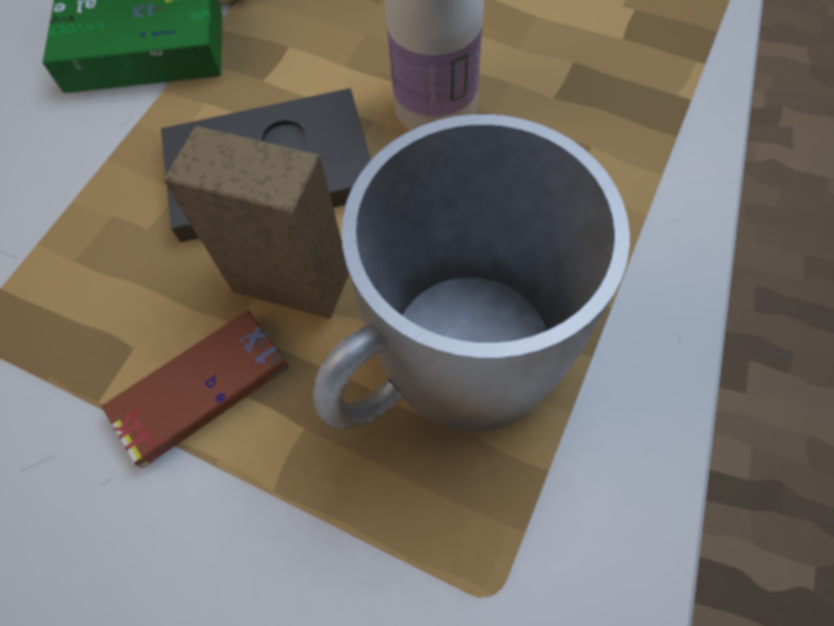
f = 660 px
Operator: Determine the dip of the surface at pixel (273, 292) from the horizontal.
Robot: roughly 90 degrees
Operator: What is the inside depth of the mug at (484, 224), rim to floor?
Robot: roughly 3.9 inches
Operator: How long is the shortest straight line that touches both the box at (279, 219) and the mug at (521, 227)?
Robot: roughly 0.8 inches
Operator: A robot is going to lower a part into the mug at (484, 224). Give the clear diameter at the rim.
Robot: roughly 3.2 inches
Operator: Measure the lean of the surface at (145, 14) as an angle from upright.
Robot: roughly 90 degrees
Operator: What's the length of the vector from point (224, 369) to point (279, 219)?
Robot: roughly 3.4 inches
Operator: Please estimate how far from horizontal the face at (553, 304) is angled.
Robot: roughly 84 degrees
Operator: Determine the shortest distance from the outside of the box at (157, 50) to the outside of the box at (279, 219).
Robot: roughly 4.6 inches
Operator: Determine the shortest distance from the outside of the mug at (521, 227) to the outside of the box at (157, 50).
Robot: roughly 6.8 inches
